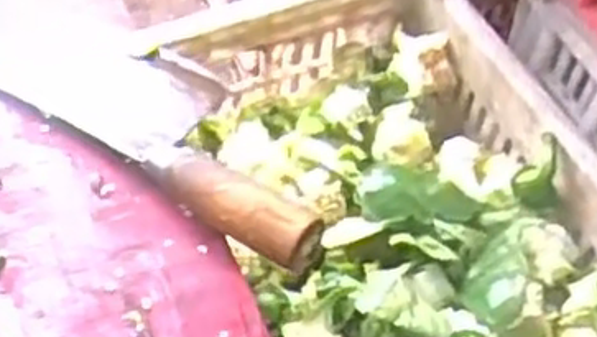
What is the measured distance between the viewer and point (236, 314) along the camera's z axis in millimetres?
493

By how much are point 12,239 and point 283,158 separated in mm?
214

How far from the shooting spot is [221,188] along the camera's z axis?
50.3 centimetres

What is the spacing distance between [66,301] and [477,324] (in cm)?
23.7

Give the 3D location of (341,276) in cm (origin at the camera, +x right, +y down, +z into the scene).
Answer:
(2.4, 6.3, 60.1)

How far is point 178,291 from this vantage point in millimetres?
498

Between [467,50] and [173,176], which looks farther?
[467,50]

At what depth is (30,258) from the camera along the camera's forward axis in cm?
50.1

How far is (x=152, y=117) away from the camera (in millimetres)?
552

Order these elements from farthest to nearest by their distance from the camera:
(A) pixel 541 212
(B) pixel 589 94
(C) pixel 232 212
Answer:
1. (B) pixel 589 94
2. (A) pixel 541 212
3. (C) pixel 232 212

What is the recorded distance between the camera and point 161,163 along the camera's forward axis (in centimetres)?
52.4

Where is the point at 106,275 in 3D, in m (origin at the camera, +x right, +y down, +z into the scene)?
(-0.096, 0.053, 0.499)

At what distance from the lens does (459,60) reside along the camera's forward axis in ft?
2.420

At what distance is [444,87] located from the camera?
73.7 cm

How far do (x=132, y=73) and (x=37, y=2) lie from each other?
99 mm

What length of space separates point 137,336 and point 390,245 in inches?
8.01

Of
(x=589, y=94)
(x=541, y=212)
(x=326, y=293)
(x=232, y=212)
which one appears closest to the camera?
(x=232, y=212)

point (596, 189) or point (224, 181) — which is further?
point (596, 189)

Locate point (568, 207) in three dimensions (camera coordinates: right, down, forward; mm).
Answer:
(166, 26, 672)

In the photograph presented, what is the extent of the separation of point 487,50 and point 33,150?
32.4 cm

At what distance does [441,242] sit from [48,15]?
0.277 meters

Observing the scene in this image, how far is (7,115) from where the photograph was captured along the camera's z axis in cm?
55.9

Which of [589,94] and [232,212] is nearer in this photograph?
[232,212]
